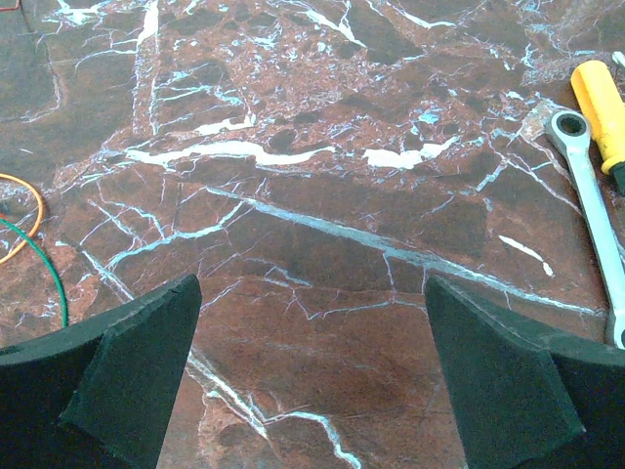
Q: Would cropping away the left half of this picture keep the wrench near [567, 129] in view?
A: yes
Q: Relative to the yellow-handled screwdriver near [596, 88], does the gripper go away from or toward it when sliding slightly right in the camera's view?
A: toward
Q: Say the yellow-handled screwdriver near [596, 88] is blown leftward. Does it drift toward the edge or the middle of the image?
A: the middle
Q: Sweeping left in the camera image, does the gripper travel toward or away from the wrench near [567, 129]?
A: away from
